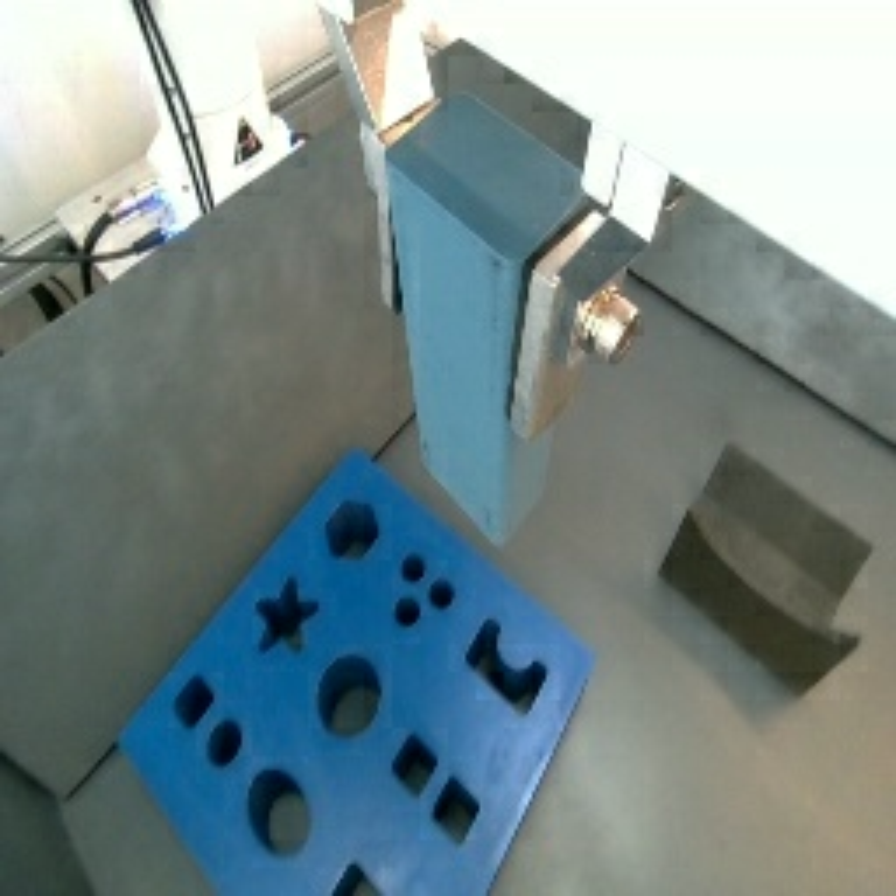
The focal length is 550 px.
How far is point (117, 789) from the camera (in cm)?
38.3
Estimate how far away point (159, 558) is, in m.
0.408
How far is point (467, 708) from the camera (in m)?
0.355
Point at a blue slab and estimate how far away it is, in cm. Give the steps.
Pixel: (470, 687)
Edges: (219, 612), (502, 852)
Size in pixels = √((502 − 219)² + (852 − 612)²) = 371 px
Real size ≈ 22.4 cm
Depth = focal length × real size / size in pixels = 550 × 22.4 / 371 = 33.2 cm
